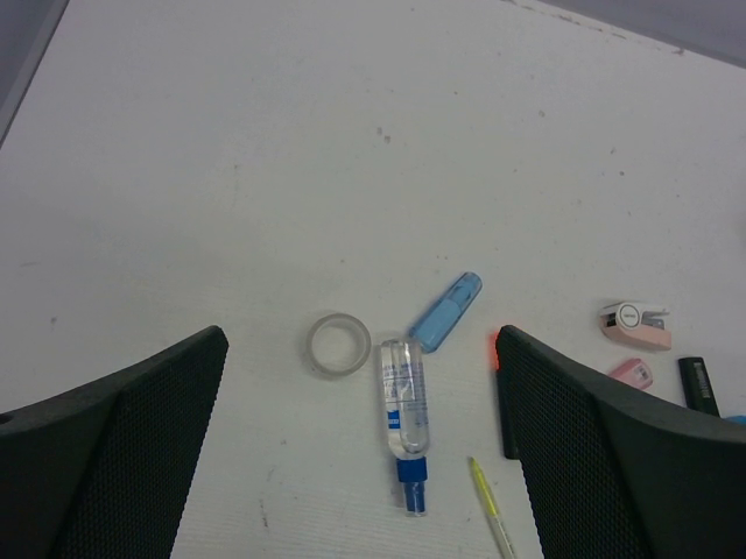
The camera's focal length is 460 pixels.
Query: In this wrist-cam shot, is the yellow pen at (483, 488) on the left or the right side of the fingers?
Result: Right.
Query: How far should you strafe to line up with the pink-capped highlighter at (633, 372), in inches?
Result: 9.4 in to the right.
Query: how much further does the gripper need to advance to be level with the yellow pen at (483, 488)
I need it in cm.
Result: 3.7 cm.
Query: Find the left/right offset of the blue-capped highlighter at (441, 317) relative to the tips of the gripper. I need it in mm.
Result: 60 mm to the right.
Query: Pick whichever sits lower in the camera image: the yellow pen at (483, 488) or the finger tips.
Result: The yellow pen at (483, 488).
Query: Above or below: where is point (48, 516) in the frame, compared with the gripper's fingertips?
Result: Below.
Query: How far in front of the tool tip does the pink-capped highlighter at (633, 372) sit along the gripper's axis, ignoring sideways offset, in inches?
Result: 5.1 in.
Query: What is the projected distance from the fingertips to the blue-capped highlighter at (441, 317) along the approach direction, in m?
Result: 0.152 m.
